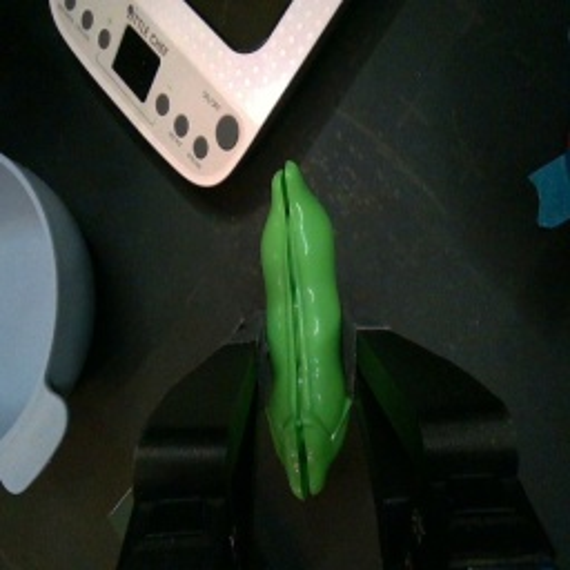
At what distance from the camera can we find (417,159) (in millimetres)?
193

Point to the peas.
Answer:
[301, 292]

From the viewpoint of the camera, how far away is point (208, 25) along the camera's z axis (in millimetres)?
181

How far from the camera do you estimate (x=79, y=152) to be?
221 mm

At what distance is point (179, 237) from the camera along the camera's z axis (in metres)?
0.21

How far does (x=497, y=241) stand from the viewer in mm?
185

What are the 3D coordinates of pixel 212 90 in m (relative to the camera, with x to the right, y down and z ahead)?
(-0.039, -0.075, 0.181)

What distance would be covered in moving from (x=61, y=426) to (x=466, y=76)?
24.6 cm

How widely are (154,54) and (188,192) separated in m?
0.06

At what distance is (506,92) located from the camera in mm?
188

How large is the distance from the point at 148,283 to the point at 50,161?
3.62 inches

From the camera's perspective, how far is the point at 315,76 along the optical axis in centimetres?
20.2

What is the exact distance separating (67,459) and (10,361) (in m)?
0.06

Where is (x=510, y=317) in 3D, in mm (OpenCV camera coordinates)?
(118, 13, 182)

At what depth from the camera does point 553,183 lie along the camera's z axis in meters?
0.18
